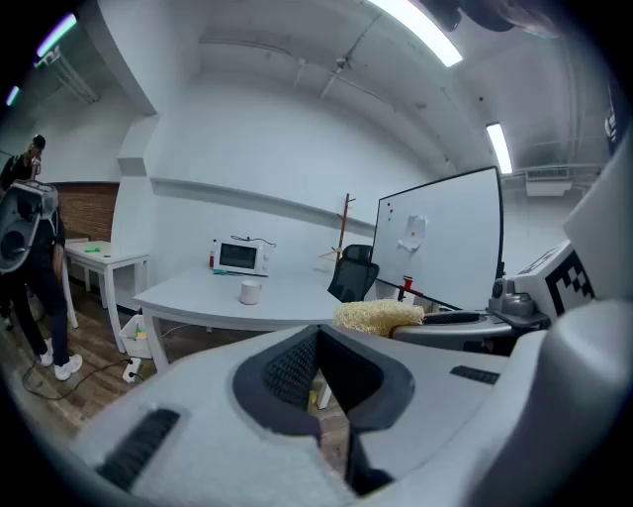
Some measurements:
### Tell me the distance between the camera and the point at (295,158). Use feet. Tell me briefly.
I'd estimate 4.6 ft.

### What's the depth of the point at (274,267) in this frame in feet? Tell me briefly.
Maybe 5.0 ft.

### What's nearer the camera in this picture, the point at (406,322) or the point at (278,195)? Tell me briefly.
The point at (406,322) is closer.

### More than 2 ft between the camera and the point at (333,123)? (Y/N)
Y.

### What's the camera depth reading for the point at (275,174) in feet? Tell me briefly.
Its depth is about 4.4 ft.

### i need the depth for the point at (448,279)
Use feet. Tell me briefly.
It's roughly 2.5 ft from the lens.

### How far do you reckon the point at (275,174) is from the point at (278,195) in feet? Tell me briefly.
Somewhere around 0.7 ft.

